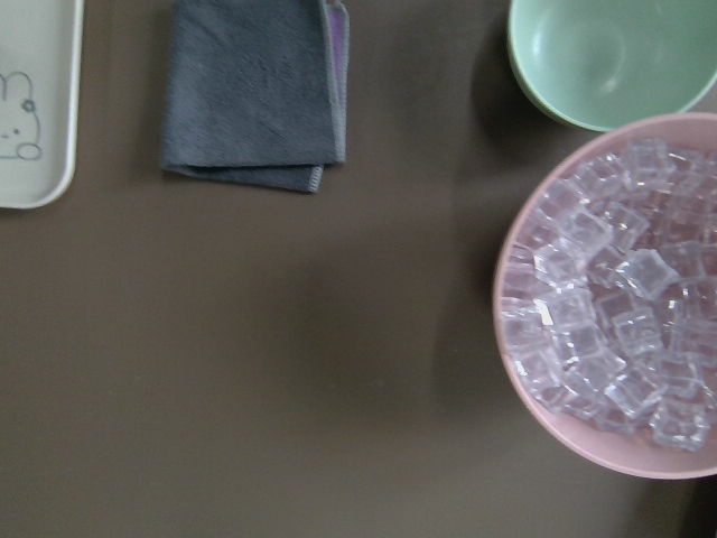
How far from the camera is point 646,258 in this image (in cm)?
33.0

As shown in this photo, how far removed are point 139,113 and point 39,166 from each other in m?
0.084

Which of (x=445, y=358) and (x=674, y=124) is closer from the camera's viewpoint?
(x=674, y=124)

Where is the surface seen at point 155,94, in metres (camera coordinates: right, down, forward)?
(-0.149, -0.126, 0.377)

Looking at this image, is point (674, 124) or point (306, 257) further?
point (306, 257)

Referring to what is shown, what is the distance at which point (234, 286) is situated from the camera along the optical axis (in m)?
0.383

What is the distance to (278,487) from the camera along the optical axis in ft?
1.283

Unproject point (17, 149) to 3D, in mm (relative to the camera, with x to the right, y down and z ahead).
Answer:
(-253, -87, 381)

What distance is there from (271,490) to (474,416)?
0.162 metres

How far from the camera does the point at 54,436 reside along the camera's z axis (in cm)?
39.5

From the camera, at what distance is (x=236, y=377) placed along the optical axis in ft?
1.271

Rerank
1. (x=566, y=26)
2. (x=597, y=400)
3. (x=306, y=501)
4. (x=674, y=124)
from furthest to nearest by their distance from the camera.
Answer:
1. (x=306, y=501)
2. (x=566, y=26)
3. (x=597, y=400)
4. (x=674, y=124)

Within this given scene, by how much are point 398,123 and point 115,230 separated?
0.222 metres

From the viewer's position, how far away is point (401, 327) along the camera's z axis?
0.381 m

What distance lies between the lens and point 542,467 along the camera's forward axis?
0.383 metres

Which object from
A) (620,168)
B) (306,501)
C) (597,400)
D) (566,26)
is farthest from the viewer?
(306,501)

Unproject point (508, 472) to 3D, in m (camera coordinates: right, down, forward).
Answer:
(0.110, 0.152, 0.385)

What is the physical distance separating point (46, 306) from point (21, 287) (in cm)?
2.3

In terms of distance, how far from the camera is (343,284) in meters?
0.381

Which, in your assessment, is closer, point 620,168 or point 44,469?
point 620,168

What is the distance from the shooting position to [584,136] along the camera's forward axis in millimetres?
370

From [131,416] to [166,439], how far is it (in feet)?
0.104

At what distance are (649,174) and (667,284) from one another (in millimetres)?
76
